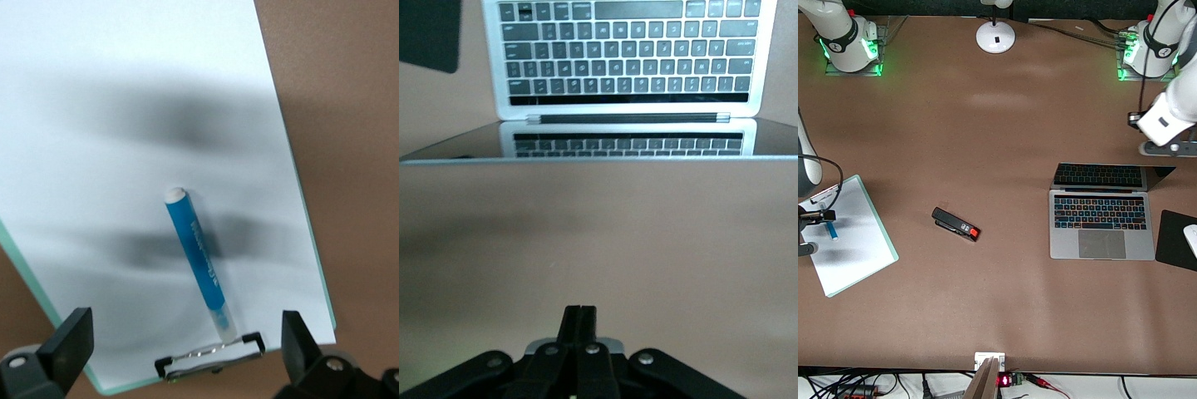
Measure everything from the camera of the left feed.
Which would the camera see as farther away: the metal clip @ (209, 358) or pixel (227, 191)? metal clip @ (209, 358)
Compute the depth of the clipboard @ (109, 125) in camera coordinates. Use m. Digits only. 0.212
Depth estimate for pixel (152, 55), please. Use m. Digits only. 0.197
Estimate, in the real 3D scene, the distance from the blue marker @ (200, 261) to the metal clip @ (209, 358). Use m. Digits only. 0.103
Depth of pixel (70, 326) from the viewer in m? Digits only. 0.129
How far is the clipboard @ (109, 125) from pixel (227, 191) in m? Digits only. 0.090
